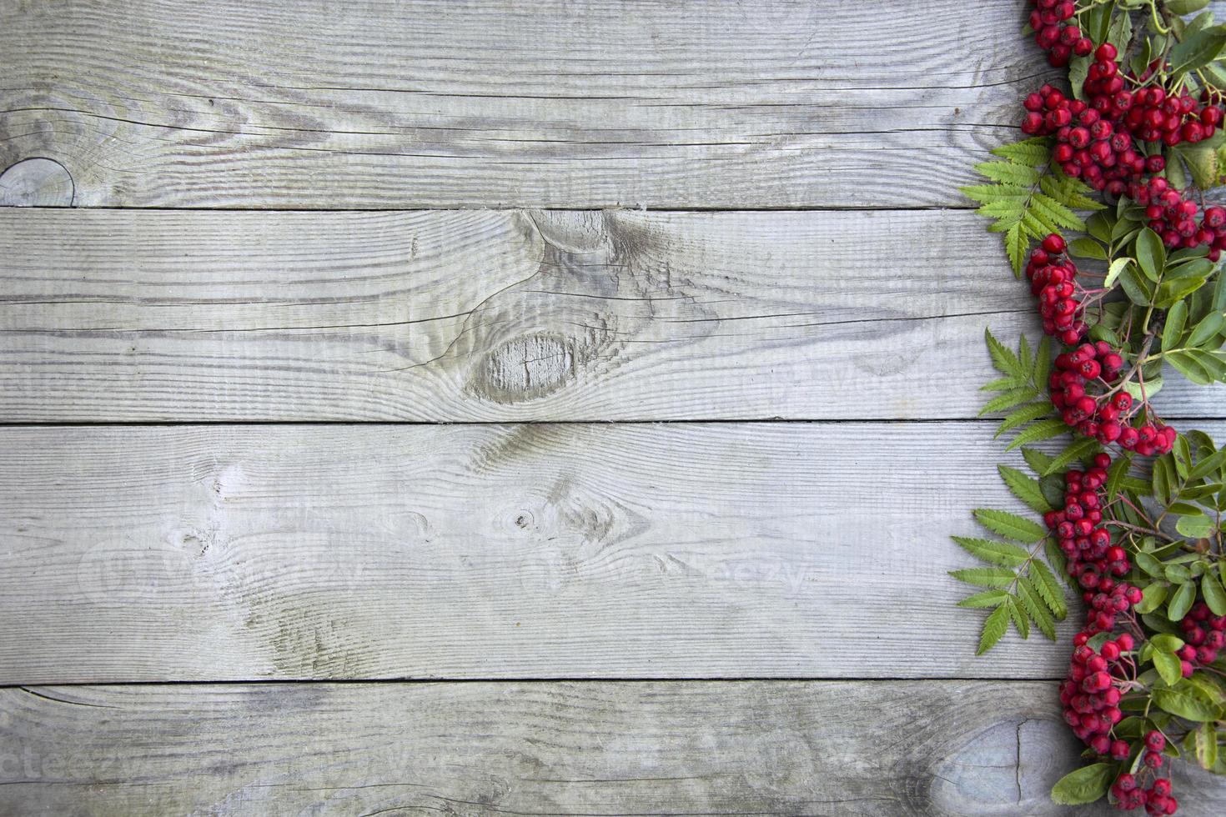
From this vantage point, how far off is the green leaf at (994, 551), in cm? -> I'd estimate 48.3 cm.
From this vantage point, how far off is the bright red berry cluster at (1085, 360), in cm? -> I'd estimate 45.6 cm.
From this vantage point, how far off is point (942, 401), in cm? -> I'd estimate 49.0 cm.
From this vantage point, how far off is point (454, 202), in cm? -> I'd estimate 48.4 cm.
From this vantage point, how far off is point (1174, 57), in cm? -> I'd estimate 45.8 cm.
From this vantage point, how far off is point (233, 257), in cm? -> I'd estimate 48.2 cm.
